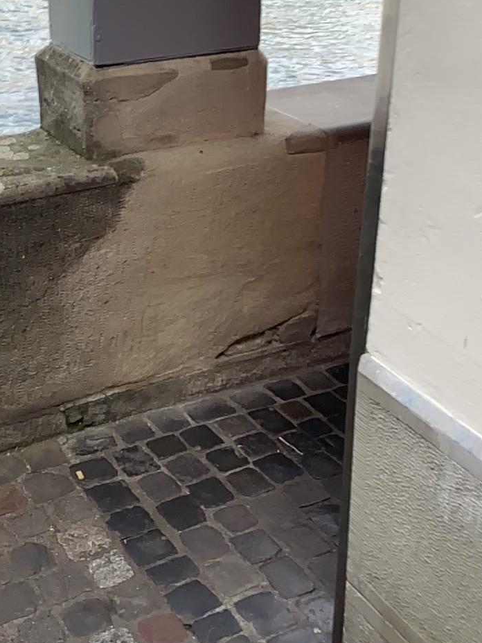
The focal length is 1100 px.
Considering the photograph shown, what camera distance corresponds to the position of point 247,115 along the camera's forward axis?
278 centimetres

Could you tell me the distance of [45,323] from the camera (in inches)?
104

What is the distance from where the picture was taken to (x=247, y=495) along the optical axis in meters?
2.59

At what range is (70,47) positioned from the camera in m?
2.63

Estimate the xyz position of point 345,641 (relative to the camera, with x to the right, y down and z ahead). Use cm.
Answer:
(17, 52, 191)

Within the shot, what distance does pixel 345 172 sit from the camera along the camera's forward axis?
2.92 meters

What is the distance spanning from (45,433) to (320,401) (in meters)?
0.73

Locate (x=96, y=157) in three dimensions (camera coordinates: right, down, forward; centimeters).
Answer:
(-35, -40, 264)

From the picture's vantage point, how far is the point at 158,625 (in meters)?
2.20

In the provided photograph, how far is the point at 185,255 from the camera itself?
2.80 metres

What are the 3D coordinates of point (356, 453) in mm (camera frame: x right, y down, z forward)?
(176, 201, 1748)

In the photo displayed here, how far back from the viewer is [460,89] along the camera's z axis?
55.2 inches

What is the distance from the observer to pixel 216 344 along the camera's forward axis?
2.96m
